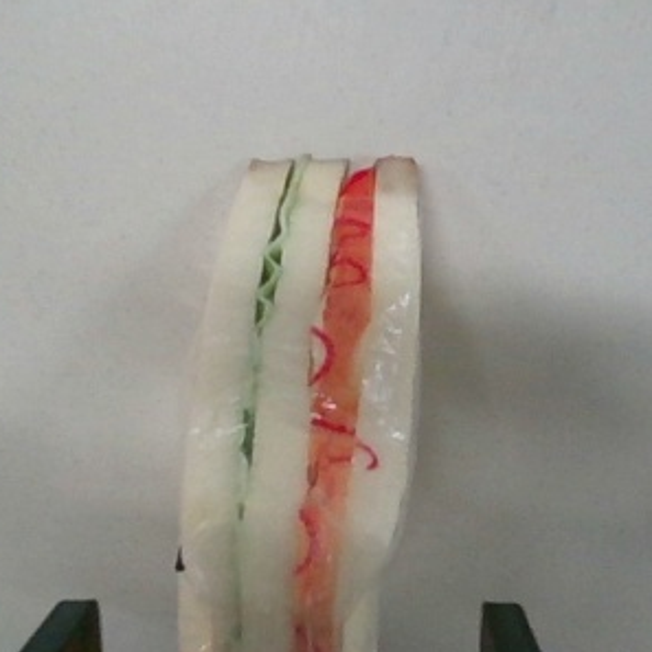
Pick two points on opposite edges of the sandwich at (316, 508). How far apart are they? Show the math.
Actual span ≈ 4.5 cm
Endpoints: (180, 496), (401, 516)
Span in the image = √((401 - 180)² + (516 - 496)²) = 222 px
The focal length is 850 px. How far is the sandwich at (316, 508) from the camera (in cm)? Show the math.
Distance from the camera = focal length · actual span / span in the image = 850 · 4.5 / 222 = 17.2 cm
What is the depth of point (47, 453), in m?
0.256
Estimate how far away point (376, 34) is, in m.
0.223
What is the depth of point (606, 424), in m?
0.249
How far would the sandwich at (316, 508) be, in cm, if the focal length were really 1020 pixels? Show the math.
Distance from the camera = focal length · actual span / span in the image = 1020 · 4.5 / 222 = 20.7 cm
